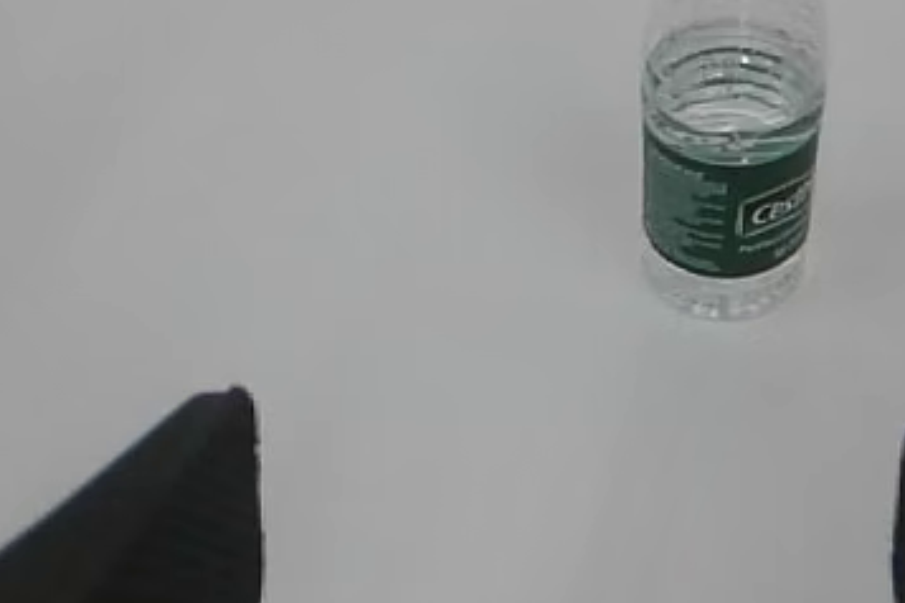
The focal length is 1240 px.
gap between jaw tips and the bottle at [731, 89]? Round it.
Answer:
roughly 0.26 m
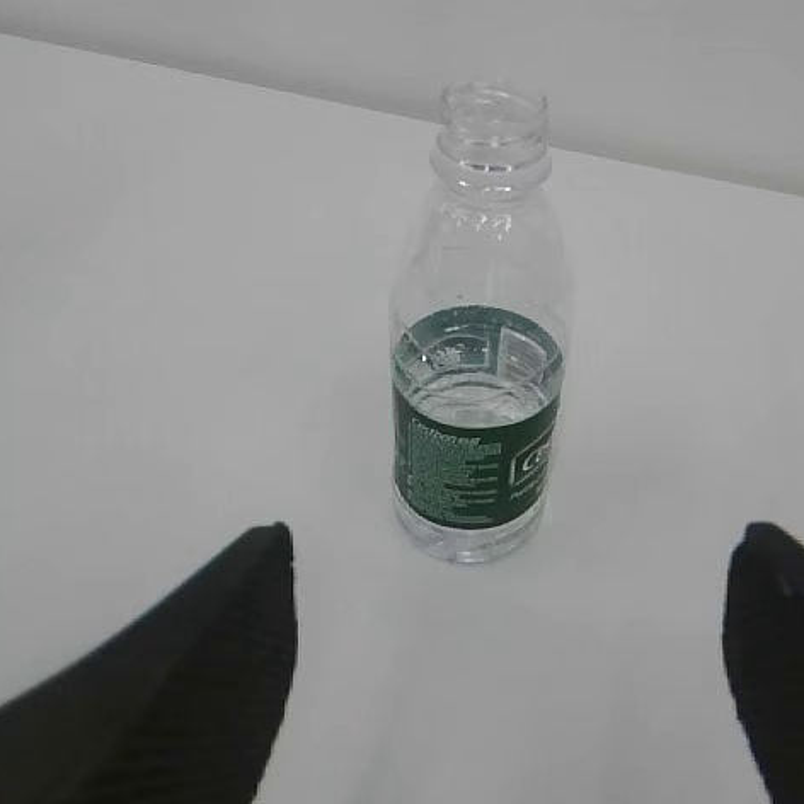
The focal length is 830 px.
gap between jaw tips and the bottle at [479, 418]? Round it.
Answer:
roughly 0.14 m
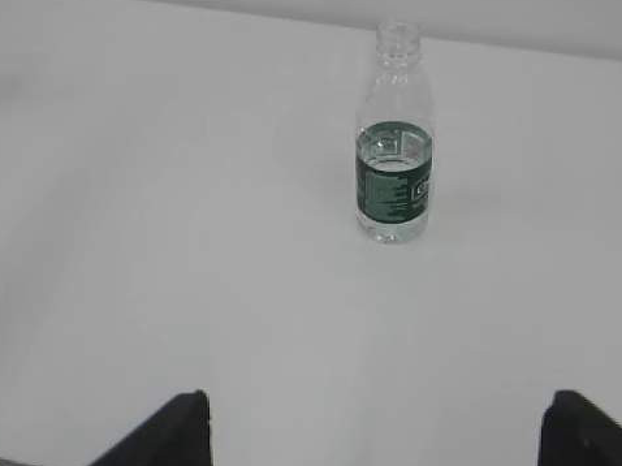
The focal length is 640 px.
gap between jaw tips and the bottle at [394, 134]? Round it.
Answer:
roughly 0.35 m
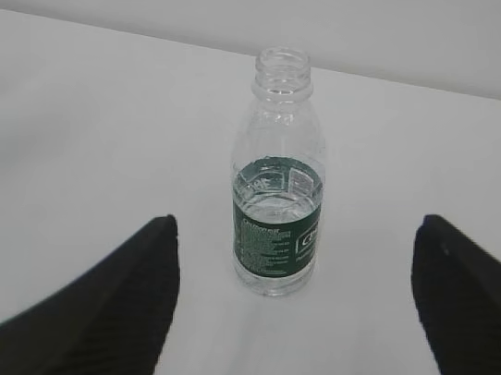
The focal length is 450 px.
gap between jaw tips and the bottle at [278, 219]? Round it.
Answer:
roughly 0.15 m
